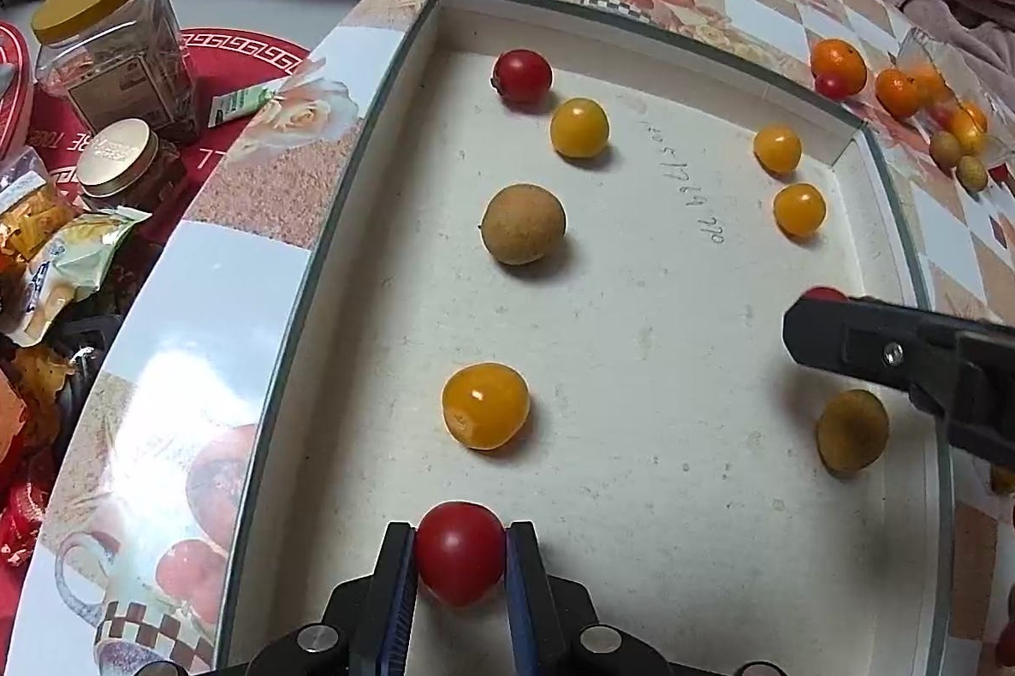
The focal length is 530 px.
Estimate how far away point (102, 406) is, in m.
0.145
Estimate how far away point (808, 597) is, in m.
0.138
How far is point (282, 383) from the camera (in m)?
0.116
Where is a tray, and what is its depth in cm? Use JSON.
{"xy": [667, 476], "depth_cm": 14.5}
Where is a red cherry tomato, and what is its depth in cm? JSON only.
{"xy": [458, 545], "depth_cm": 10.9}
